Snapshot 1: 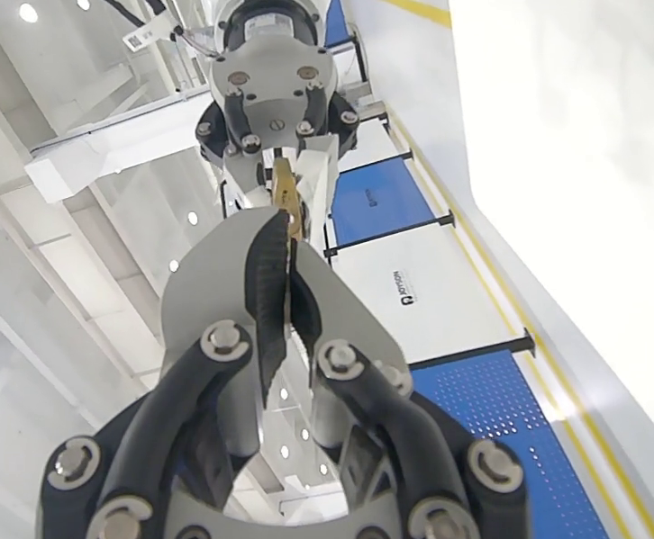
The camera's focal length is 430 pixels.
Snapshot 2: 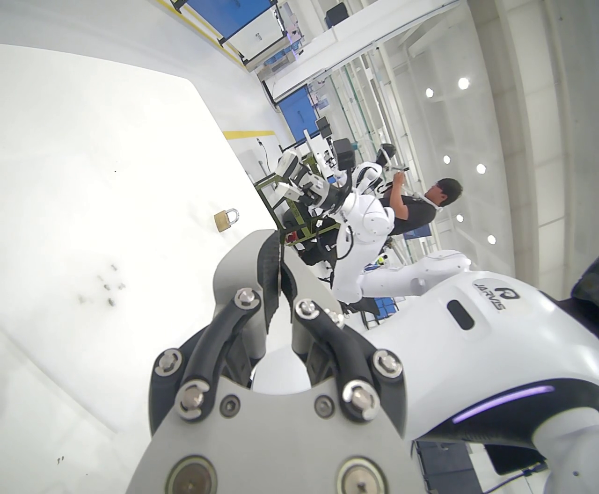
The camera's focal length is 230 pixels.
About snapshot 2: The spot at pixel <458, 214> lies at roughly 5.33m from the camera.
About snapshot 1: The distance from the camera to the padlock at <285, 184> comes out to 0.17m.
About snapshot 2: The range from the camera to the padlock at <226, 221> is 0.53m.
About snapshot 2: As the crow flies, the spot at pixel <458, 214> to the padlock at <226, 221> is 6.60m.
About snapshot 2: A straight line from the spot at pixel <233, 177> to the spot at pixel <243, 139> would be 2.52m long.
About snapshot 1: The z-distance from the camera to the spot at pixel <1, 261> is 3.50m.
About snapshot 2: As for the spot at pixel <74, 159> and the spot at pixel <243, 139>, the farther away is the spot at pixel <243, 139>.
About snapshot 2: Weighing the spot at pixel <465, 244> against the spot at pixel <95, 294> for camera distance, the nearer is the spot at pixel <95, 294>.
